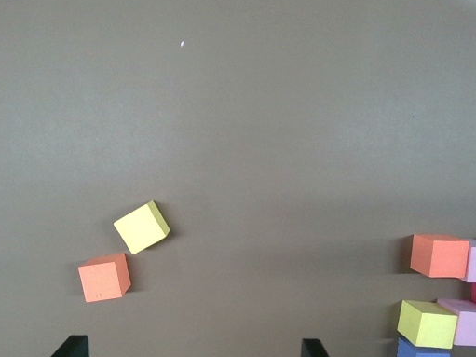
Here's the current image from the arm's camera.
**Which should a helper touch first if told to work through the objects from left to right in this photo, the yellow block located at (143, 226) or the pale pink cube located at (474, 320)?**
the yellow block

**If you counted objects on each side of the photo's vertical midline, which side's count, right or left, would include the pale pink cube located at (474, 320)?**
right

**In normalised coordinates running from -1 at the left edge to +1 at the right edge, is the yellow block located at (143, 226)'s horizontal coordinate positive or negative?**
negative

